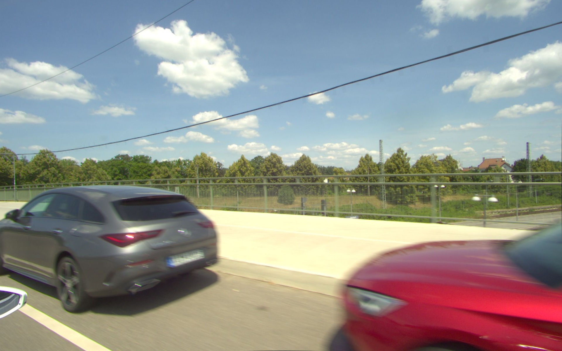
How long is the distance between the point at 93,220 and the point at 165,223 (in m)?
0.83

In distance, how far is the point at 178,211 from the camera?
150 inches

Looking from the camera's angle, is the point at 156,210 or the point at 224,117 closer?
the point at 156,210

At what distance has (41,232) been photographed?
3840 millimetres

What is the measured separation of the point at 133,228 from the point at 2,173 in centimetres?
8953

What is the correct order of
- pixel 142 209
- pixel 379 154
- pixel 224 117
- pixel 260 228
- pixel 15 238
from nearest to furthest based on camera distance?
pixel 142 209
pixel 15 238
pixel 260 228
pixel 224 117
pixel 379 154

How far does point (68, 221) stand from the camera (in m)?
3.60

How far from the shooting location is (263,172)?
78930mm

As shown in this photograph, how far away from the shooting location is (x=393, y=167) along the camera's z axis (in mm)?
67217

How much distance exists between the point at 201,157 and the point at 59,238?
74.4 m

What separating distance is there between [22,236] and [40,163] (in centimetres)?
8268

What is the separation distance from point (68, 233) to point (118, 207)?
69 cm

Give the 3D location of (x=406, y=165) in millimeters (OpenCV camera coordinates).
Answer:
(29047, -3547, 66835)

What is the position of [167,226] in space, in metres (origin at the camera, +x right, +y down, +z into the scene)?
(-1.37, 0.53, 3.46)

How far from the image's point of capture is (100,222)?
3.38 meters

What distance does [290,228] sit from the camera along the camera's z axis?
7081 millimetres

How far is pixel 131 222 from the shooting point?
10.8ft

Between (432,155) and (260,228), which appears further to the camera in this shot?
(432,155)

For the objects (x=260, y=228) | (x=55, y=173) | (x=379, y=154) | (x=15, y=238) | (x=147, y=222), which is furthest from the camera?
(x=55, y=173)

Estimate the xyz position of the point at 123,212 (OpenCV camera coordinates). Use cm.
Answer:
(-188, 36, 343)

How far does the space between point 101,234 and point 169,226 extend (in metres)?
0.71

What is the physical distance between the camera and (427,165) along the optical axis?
73.0 meters

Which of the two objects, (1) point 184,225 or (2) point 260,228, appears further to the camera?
(2) point 260,228
